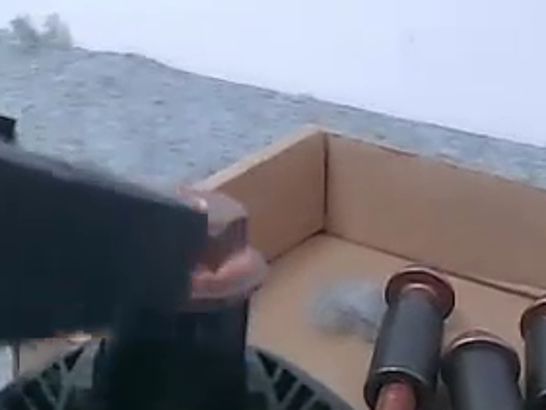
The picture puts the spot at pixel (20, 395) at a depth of 4.2 inches.
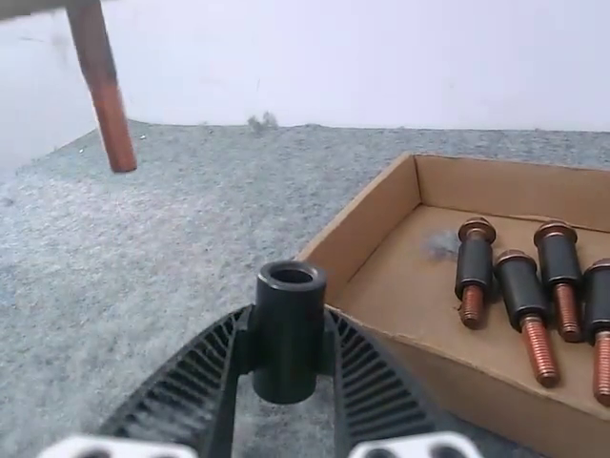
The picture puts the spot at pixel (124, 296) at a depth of 12.0 inches.
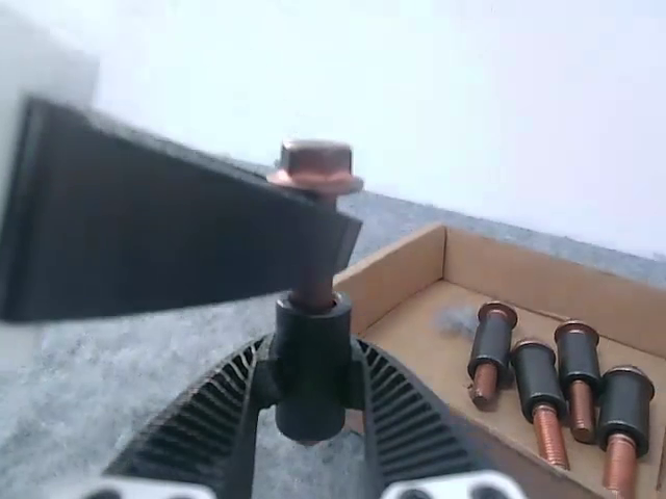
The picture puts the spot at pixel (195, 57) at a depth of 22.0 inches.
